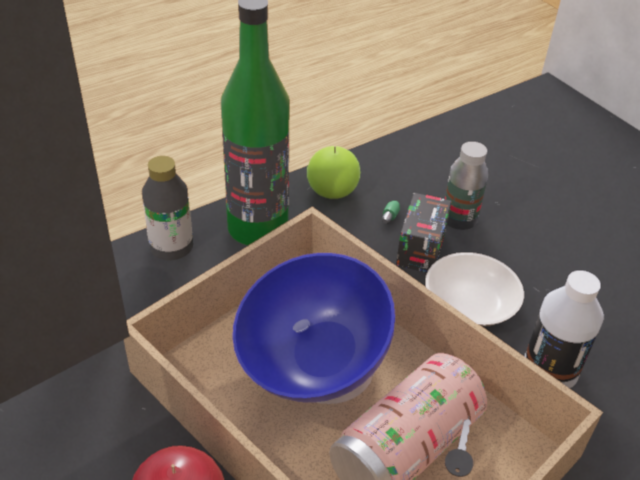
the bowl located at <476, 287> camera distance: 93 cm
the bottle located at <567, 328> depth: 77 cm
the bottle located at <567, 328> to the bowl located at <476, 287> dist: 17 cm
the point at <213, 218> camera depth: 100 cm
which nearer the point at <383, 259> vs the jar located at <411, 423>: the jar located at <411, 423>
distance camera to the point at <28, 134>: 51 cm
Euclidean the point at <222, 4>–the jar located at <411, 423>: 243 cm
